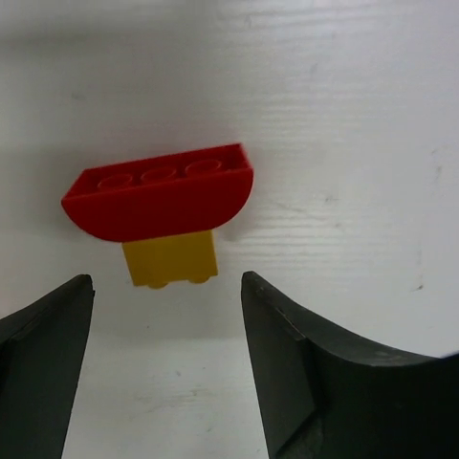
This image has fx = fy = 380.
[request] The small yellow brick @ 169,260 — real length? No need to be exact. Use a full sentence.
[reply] The estimate for the length of the small yellow brick @ 169,260 is 0.03 m.
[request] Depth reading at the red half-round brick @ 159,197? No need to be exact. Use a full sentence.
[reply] From the viewpoint of this photo, the red half-round brick @ 159,197 is 0.12 m away.
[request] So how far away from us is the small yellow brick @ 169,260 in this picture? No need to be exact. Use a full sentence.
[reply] Looking through the camera, the small yellow brick @ 169,260 is about 0.13 m away.
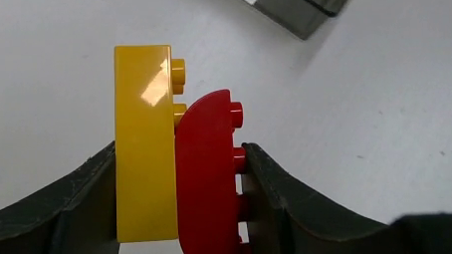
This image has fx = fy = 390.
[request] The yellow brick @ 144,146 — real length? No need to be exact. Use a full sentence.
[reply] The estimate for the length of the yellow brick @ 144,146 is 0.06 m.
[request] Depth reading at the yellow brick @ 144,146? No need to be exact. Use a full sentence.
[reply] From the viewpoint of this photo, the yellow brick @ 144,146 is 0.13 m away.
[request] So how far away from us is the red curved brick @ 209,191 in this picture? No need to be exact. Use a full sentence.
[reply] Looking through the camera, the red curved brick @ 209,191 is about 0.12 m away.
